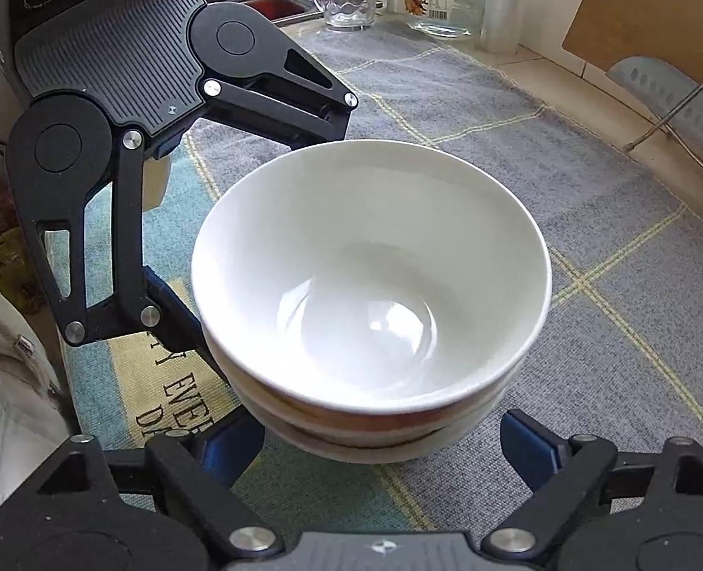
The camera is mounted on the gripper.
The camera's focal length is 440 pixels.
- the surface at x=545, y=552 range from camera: 0.051 metres
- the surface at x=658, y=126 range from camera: 0.294 metres
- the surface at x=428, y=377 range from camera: 0.136 metres
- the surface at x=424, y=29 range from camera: 0.472 metres
